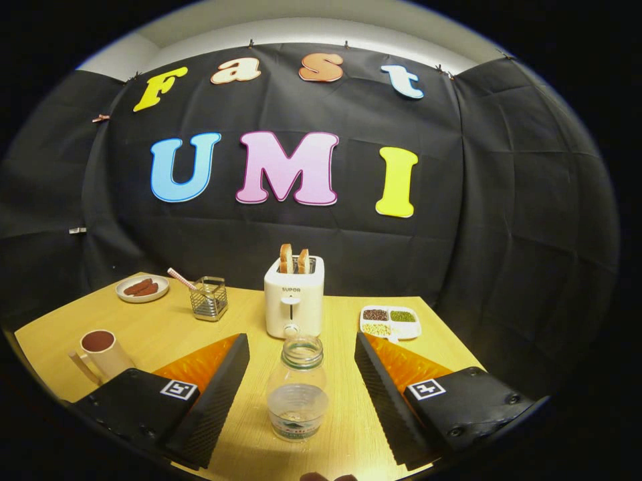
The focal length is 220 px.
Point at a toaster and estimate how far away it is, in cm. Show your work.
Position in the image: (291, 289)
Endpoints: (265, 296), (322, 296)
Span in the image = 322 - 265 = 57 px
Physical span ≈ 11.3 cm
Distance from the camera = focal length × physical span / span in the image = 220 × 11.3 / 57 = 43.6 cm
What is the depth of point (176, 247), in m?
0.769
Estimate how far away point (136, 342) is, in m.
0.332
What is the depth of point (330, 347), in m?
0.414
